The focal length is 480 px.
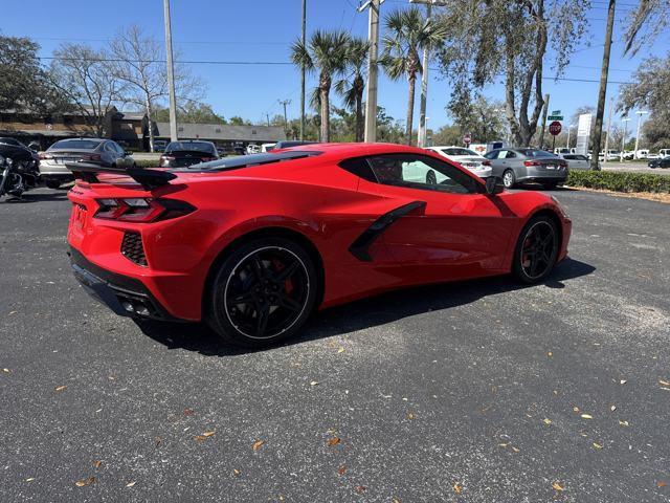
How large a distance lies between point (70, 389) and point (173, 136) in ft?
81.5

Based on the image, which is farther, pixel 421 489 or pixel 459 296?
pixel 459 296

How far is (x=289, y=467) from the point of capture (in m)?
2.12

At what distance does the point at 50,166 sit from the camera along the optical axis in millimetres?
12102

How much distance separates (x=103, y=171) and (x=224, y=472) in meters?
2.14

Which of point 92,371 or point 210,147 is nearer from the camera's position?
point 92,371

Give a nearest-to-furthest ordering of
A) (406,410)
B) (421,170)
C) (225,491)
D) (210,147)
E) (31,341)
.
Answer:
(225,491) → (406,410) → (31,341) → (421,170) → (210,147)

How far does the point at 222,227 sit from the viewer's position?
9.70ft

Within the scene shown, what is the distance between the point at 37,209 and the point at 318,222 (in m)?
8.74

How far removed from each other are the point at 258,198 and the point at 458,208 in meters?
1.87

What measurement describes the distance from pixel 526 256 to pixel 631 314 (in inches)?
41.5

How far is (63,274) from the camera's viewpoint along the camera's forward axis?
502 cm

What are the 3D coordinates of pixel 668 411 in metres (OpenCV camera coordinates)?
(1.85, 0.89, 2.64)

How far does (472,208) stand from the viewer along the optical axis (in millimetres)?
4234

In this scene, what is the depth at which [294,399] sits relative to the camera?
267 centimetres

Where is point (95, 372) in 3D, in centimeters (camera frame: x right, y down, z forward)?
(-146, 74, 291)

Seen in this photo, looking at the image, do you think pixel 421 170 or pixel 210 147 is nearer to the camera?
pixel 421 170

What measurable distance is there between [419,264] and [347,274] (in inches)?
28.4

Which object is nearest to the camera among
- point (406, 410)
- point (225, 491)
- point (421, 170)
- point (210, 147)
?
point (225, 491)

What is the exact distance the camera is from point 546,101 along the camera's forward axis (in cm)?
2905

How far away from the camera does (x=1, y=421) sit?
240cm

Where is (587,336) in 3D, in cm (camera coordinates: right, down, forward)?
(192, 65, 362)

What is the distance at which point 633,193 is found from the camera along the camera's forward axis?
15.6 m
